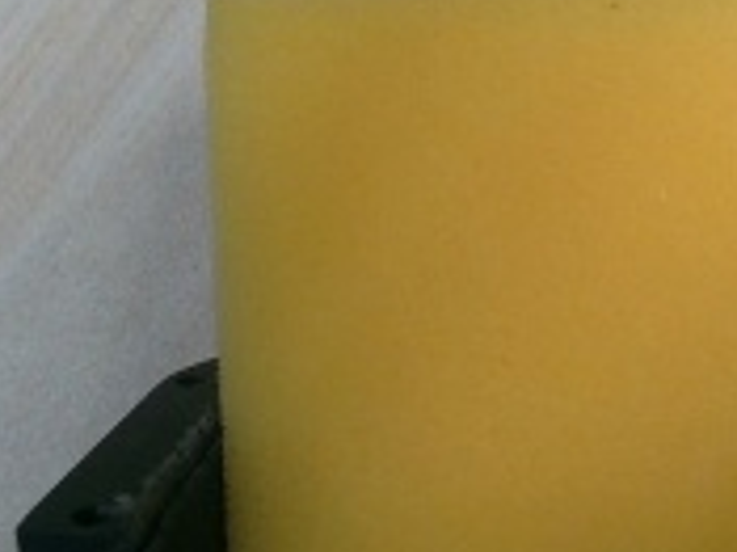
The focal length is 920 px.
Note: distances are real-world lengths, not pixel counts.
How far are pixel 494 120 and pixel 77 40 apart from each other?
6.9 cm

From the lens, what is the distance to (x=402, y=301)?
0.238 ft

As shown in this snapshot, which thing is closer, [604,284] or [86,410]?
[604,284]

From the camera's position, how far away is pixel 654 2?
73 mm

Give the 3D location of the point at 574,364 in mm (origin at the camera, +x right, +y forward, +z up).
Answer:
(16, 69, -7)

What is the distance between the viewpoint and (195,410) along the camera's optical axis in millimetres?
80

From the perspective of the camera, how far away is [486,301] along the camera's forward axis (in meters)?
0.071

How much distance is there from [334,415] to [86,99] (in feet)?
0.217

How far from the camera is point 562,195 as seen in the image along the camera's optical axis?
0.071 metres

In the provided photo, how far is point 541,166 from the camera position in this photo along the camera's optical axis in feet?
0.236

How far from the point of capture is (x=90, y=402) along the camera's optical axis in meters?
0.115

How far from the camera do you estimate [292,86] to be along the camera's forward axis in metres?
0.078

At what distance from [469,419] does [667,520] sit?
17 millimetres

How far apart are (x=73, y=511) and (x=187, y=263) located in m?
0.051

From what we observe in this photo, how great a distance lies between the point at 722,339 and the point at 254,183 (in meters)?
0.040

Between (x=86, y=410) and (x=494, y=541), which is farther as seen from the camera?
(x=86, y=410)

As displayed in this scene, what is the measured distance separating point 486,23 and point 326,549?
4.4cm

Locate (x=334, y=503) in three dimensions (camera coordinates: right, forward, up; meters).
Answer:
(-0.002, 0.072, -0.018)

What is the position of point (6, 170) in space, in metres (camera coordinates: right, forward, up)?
(-0.043, 0.121, 0.012)

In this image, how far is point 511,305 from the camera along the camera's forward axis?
71 mm

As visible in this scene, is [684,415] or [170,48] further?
[170,48]
